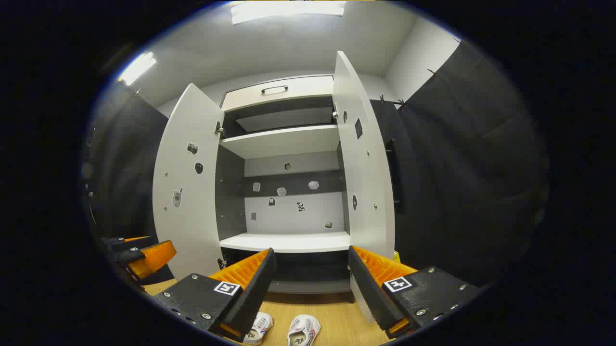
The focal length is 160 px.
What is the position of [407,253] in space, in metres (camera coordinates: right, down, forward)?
(0.677, 0.601, 0.752)

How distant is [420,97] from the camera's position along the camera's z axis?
2.626ft

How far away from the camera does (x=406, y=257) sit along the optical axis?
2.446ft

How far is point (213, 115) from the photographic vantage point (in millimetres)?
478

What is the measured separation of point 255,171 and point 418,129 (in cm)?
118.7

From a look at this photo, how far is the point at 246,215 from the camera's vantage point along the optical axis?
2.493 ft

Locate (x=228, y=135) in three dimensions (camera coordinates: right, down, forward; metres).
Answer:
(-0.366, -0.214, 0.613)

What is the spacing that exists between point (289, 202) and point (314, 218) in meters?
0.160

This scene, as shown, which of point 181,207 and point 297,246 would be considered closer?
point 181,207

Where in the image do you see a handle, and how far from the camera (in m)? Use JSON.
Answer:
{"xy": [274, 89], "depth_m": 0.580}

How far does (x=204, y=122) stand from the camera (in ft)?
1.403

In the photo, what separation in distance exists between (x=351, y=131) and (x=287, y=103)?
1.311ft

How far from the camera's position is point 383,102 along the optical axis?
1.067m

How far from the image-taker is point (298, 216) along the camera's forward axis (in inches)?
29.72

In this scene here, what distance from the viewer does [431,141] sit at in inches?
30.65

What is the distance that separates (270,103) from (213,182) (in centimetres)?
44.1

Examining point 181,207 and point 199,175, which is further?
point 199,175

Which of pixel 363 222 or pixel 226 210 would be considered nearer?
pixel 363 222
